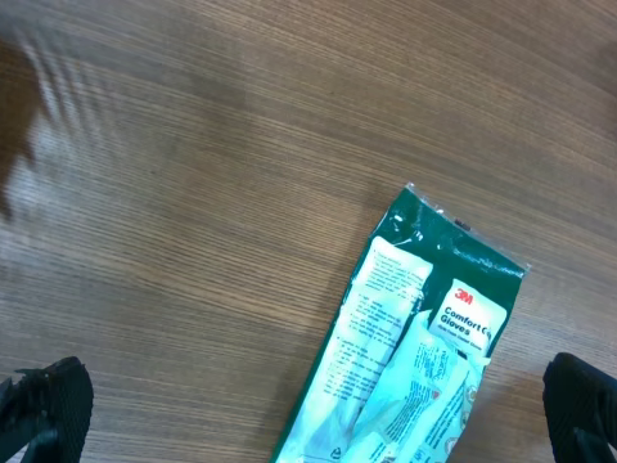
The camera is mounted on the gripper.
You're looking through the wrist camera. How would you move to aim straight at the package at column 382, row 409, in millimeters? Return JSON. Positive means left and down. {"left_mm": -38, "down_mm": 160}
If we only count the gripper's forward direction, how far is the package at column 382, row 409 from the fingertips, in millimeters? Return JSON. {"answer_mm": 130}
